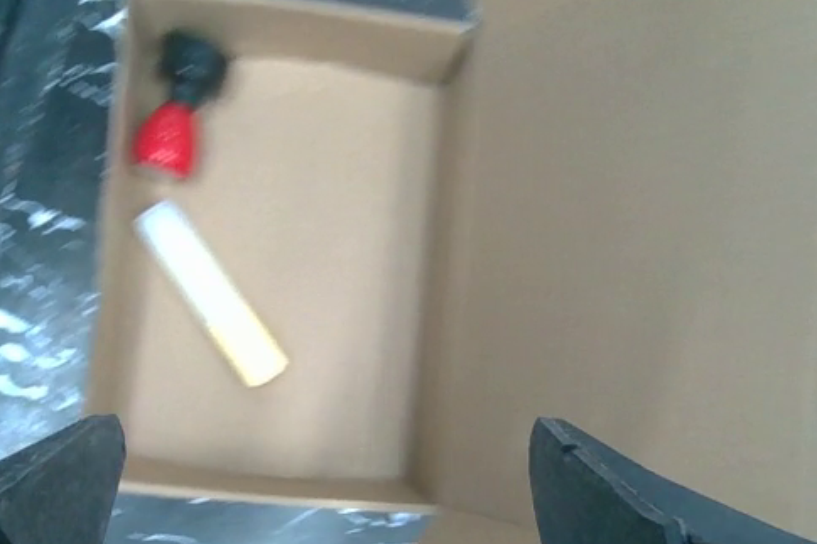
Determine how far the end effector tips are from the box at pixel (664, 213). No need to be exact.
8 in

